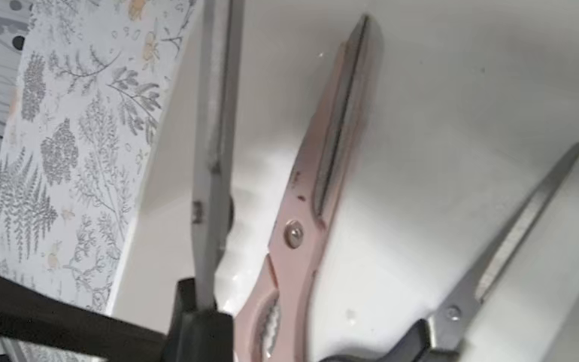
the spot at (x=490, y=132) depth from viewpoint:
0.19 m.
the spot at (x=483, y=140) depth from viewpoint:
0.19 m.
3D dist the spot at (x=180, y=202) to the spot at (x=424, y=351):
0.12 m.
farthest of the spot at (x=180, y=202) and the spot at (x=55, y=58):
The spot at (x=55, y=58).
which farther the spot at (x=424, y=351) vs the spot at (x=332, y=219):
The spot at (x=332, y=219).
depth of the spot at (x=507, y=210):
0.18 m.
